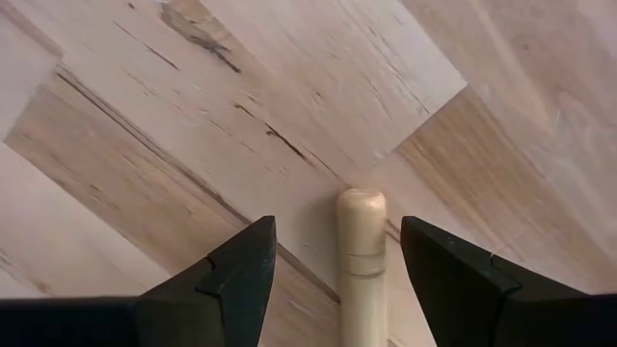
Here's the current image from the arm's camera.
**Work out how far the gripper fingertips are from the wooden tool handle located at (360, 253). Measure in cm. Roughly is fine.**
1

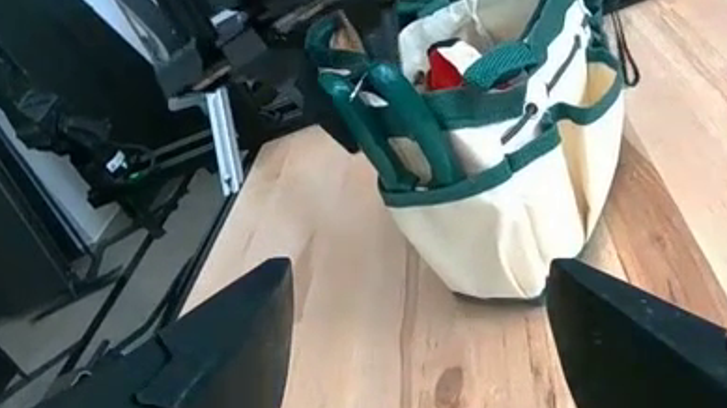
**Work out how far the gripper fingertips are from the green carry handles located at (410, 120). Measure in cm. Roughly is fine.**
20

